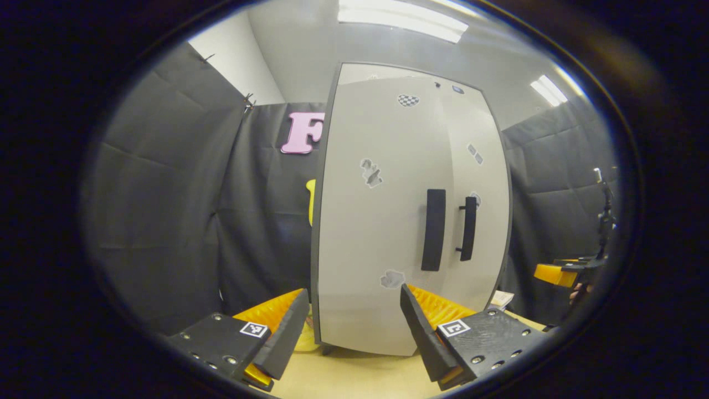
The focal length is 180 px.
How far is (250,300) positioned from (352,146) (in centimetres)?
110.9

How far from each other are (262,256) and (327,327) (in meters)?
0.668

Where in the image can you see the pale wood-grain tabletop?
(350, 377)

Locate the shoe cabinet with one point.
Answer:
[389, 221]

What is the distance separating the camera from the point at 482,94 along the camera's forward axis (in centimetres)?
42.0

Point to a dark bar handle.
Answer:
(434, 230)

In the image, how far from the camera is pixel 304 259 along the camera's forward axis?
2.989ft

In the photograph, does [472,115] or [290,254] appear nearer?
[472,115]

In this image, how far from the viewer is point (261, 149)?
95.2cm

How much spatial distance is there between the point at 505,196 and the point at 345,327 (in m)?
0.606

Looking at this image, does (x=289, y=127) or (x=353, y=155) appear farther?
(x=289, y=127)

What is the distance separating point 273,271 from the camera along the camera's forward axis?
0.862 metres

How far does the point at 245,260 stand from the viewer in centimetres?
81.8

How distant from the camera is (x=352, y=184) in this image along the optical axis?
367 mm

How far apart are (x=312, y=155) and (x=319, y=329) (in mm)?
981

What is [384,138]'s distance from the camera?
1.144ft

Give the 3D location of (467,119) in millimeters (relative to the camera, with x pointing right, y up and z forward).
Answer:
(345, 284, 404)

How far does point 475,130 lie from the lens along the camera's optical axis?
1.317 ft

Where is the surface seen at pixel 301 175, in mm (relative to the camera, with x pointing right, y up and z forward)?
(-309, 171, 983)
